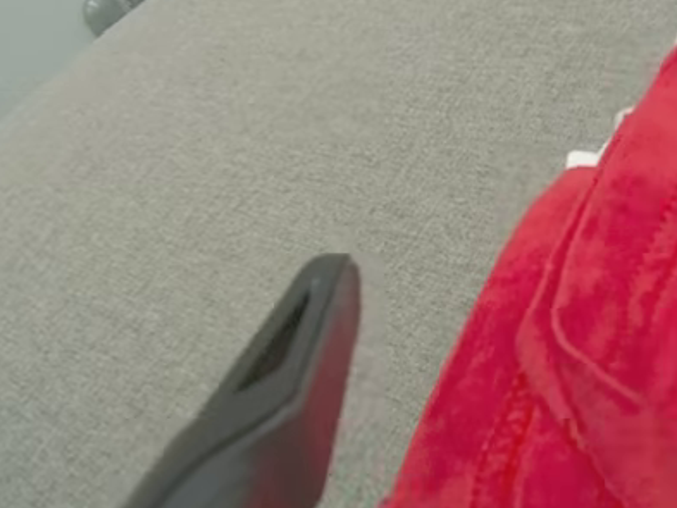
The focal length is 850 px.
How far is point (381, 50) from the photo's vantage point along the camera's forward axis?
0.353 m

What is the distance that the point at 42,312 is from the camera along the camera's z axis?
1.092 feet

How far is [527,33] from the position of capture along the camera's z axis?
0.316 m

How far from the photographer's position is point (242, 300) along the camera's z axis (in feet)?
0.923

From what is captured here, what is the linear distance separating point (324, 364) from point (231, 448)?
0.054 feet

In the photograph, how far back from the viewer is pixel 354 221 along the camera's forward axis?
282 millimetres

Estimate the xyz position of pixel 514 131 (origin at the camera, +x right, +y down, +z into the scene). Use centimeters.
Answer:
(5.8, -4.0, 27.6)

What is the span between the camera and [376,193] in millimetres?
287

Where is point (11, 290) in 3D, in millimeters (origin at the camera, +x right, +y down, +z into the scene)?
(-123, 14, 355)

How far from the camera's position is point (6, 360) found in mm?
324

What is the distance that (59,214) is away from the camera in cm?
38.0

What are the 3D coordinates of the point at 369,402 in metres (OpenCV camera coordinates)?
(0.009, 0.039, 0.228)

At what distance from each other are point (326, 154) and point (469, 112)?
56 millimetres

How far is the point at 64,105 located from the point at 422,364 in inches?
12.23

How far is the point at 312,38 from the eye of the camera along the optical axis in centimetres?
39.1

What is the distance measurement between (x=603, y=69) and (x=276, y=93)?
0.144m
